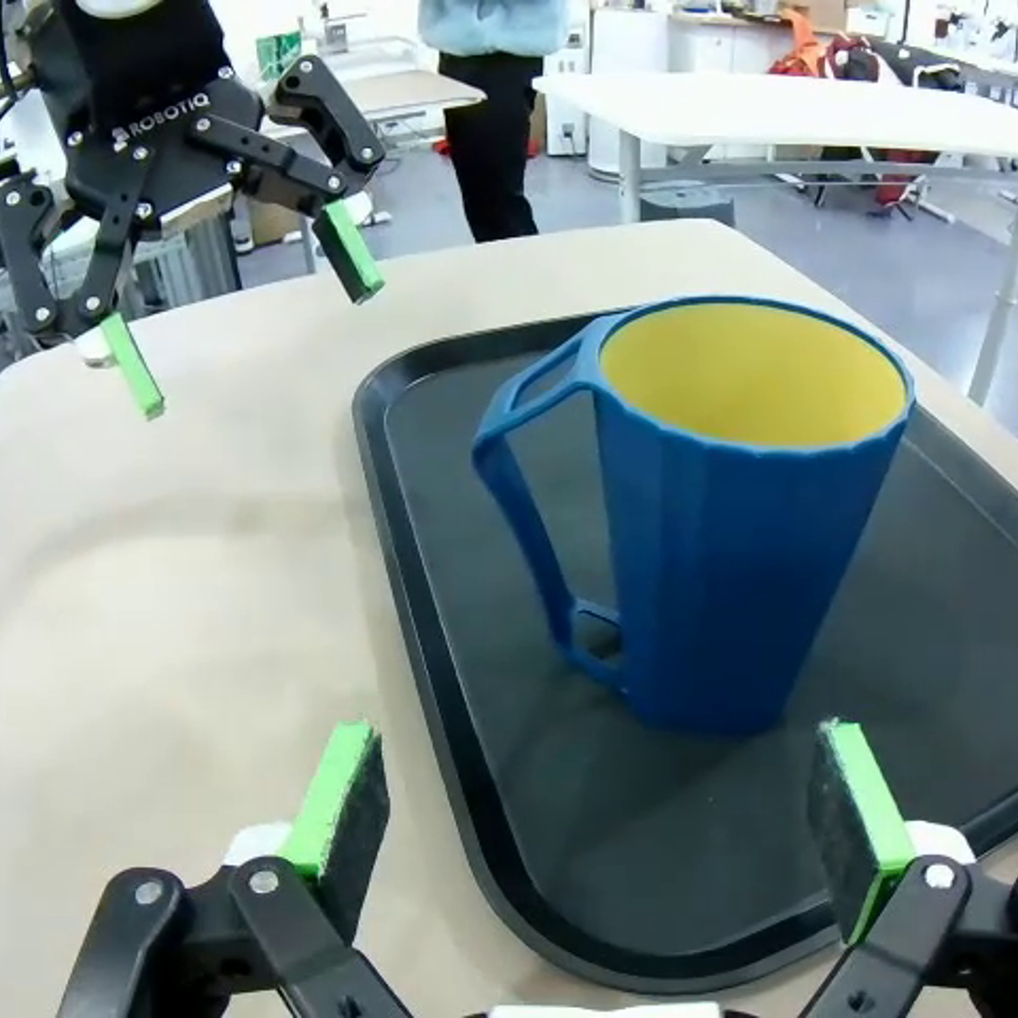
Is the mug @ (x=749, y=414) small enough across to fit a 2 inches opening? no
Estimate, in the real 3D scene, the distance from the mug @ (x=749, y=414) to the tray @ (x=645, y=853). It comes to 5.2 inches.
